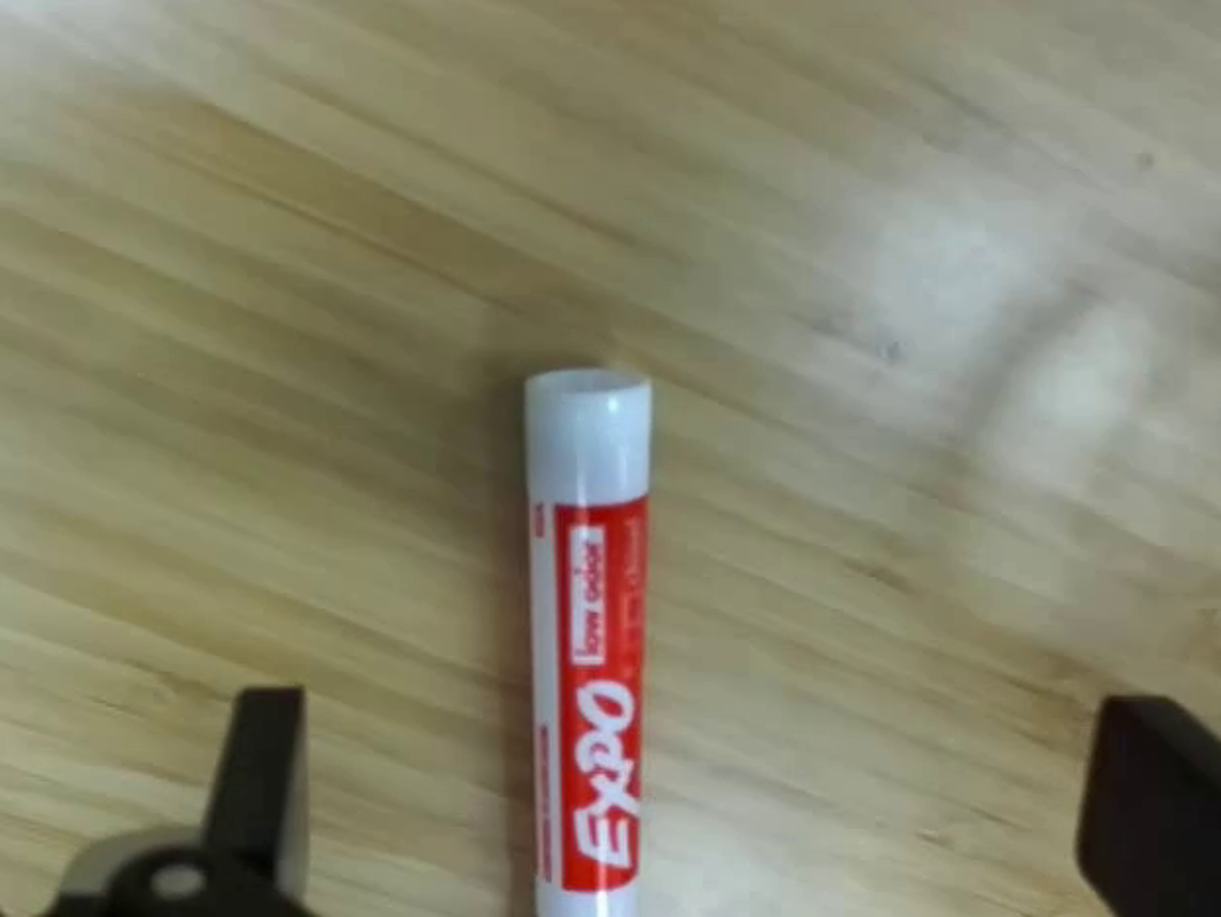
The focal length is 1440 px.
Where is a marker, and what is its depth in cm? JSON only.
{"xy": [587, 407], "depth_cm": 20.1}
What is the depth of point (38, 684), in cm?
22.4
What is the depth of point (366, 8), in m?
0.197
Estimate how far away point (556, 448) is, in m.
0.205
